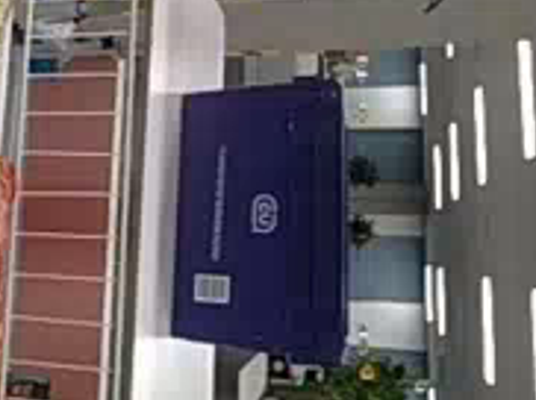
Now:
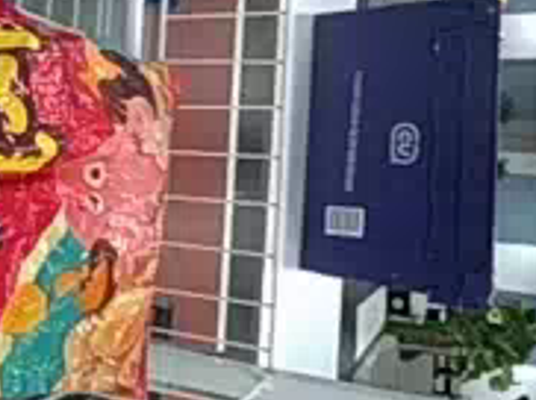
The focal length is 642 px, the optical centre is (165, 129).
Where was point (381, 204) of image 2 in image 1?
[245, 271]
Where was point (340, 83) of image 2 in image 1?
[206, 158]
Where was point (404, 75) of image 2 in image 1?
[263, 150]
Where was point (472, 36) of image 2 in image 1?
[319, 118]
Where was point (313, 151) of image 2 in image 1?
[183, 222]
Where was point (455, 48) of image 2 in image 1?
[305, 127]
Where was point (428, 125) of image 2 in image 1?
[285, 196]
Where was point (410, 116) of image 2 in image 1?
[269, 187]
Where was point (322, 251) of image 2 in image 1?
[192, 318]
